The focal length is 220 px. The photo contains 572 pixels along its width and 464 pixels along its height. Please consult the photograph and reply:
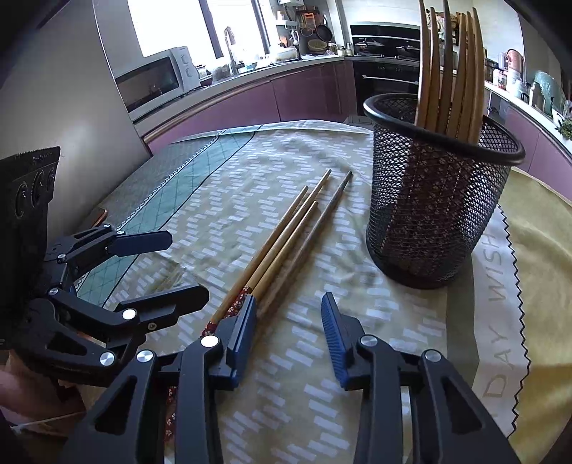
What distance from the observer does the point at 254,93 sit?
32.23 inches

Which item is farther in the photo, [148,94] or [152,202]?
[148,94]

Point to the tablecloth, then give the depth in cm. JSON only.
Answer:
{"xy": [222, 200], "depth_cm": 22.4}

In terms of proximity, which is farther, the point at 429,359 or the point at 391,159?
the point at 391,159

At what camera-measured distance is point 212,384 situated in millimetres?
63

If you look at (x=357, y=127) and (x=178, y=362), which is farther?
(x=357, y=127)

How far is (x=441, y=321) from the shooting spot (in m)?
0.10

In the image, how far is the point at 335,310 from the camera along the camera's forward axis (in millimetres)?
102

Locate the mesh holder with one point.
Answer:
(434,200)

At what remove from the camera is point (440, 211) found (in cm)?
8.0

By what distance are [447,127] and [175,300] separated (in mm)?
187

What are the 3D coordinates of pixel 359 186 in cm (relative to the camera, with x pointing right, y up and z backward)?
(6.8, 5.8, -19.4)

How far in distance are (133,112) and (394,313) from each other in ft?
3.12

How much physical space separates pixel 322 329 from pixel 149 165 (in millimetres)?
465

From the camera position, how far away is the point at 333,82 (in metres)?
1.54

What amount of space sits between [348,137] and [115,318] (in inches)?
12.00

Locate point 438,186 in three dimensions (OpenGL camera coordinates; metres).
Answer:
(0.062, 0.025, -0.072)

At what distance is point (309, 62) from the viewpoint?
3.627ft

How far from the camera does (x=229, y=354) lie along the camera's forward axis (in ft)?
0.24
